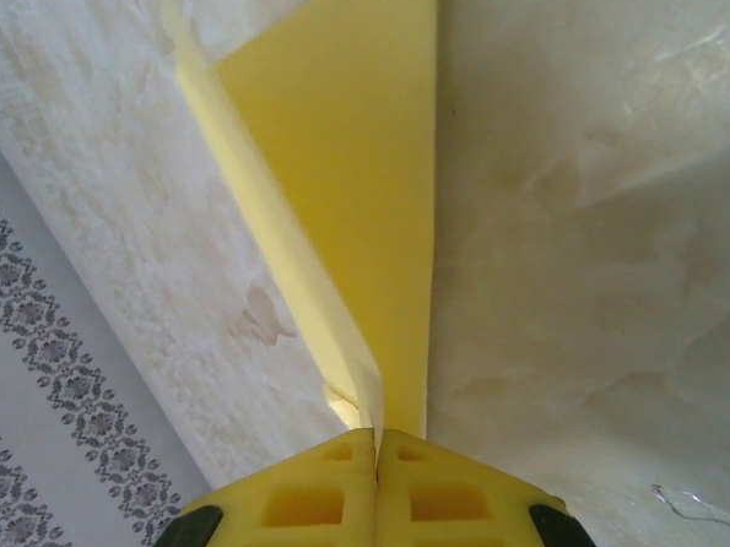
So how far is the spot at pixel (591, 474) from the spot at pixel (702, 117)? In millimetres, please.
It comes to 80 mm.
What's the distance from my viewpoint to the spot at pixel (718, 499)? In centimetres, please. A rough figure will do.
About 9 cm.
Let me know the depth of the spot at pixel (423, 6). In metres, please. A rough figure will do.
Maybe 0.08 m.
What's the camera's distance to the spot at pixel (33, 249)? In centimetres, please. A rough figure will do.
It's about 66 cm away.
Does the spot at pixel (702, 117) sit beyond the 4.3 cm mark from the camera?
Yes
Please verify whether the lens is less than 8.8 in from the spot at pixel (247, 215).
Yes
